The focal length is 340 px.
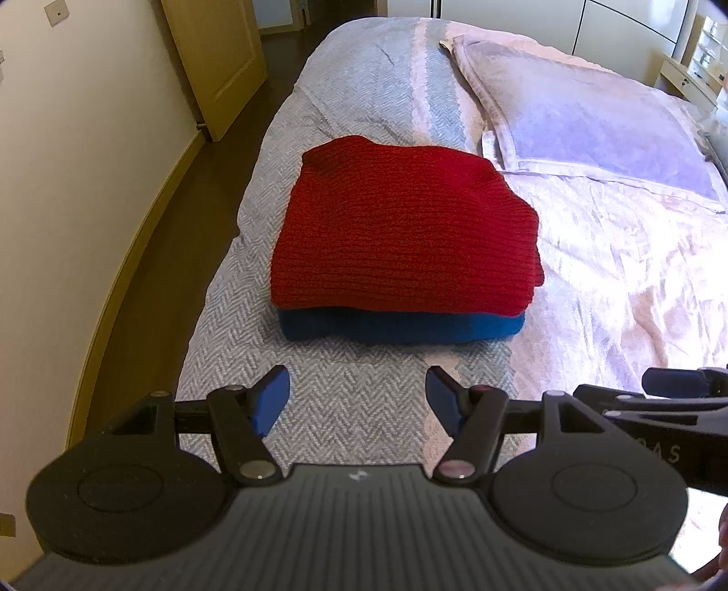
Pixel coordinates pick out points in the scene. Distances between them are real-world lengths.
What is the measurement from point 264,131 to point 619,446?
72.73 inches

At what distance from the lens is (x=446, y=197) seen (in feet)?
1.009

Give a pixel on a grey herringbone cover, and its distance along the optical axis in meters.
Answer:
(345, 409), 0.317 meters

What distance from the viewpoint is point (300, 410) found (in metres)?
0.315

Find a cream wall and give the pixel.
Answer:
(68,181)

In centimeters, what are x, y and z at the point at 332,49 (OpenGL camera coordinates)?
(-5.6, 62.5, -69.7)

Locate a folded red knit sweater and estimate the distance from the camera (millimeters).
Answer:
[401, 232], 293 millimeters

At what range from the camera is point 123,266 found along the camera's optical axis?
1.101 m

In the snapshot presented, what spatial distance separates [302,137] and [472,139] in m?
0.293

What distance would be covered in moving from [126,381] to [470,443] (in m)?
1.243

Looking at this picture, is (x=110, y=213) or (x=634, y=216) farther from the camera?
(x=110, y=213)

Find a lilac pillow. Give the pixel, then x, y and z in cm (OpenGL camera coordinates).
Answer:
[591, 122], at (44.1, 32.7, -46.2)

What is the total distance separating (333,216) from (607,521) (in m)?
0.302

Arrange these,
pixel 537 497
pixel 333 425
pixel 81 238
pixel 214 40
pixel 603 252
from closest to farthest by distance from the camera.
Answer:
1. pixel 537 497
2. pixel 333 425
3. pixel 603 252
4. pixel 81 238
5. pixel 214 40

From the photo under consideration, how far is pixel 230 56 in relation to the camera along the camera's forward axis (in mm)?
1447

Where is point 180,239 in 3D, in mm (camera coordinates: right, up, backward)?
(-702, 237, -1245)

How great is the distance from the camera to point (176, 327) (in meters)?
1.060

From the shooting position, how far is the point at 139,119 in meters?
1.040

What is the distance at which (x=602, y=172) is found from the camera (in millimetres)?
498

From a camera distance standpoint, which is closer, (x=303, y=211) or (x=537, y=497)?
(x=537, y=497)

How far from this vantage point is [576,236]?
445 mm

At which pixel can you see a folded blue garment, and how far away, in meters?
(401, 325), 0.351 meters
